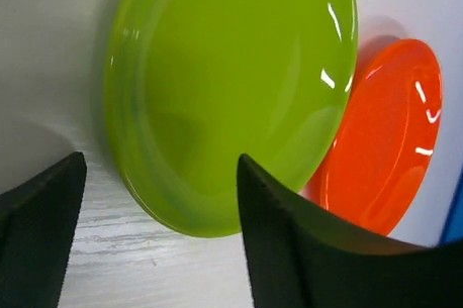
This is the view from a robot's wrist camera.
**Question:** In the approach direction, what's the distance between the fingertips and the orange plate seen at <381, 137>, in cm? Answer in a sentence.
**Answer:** Along the tool axis, the orange plate seen at <381, 137> sits beyond the tool tip by 8.6 cm.

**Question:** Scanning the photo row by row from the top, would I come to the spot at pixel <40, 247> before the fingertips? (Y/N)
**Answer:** N.

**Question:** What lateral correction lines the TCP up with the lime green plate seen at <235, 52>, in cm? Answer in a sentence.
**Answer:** Laterally, the lime green plate seen at <235, 52> lies away from the gripper tips by 3.3 cm to the right.

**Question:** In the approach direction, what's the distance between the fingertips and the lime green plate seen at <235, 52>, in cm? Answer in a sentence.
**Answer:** Only counting the approach direction, the lime green plate seen at <235, 52> is forward of the fingertip plane by 5.2 cm.

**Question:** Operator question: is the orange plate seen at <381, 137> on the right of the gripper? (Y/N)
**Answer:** Y

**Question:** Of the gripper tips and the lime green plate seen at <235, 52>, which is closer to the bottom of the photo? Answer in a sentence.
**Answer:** The gripper tips are nearer the bottom of the photo than the lime green plate seen at <235, 52>.

